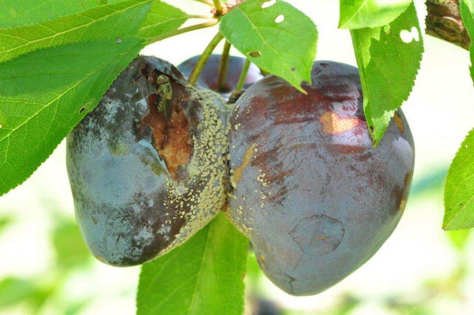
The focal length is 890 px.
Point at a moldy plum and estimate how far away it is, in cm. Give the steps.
Pixel: (315, 178)
Opposite edges: (314, 65), (320, 289)
Size in pixels = sqrt((320 - 314)^2 + (289 - 65)^2) = 224 px
Physical size: about 5.0 cm
Distance from the camera = focal length * physical size / size in pixels = 890 * 5.0 / 224 = 19.9 cm
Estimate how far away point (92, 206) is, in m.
0.202
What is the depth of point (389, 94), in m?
0.188
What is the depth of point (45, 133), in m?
0.201
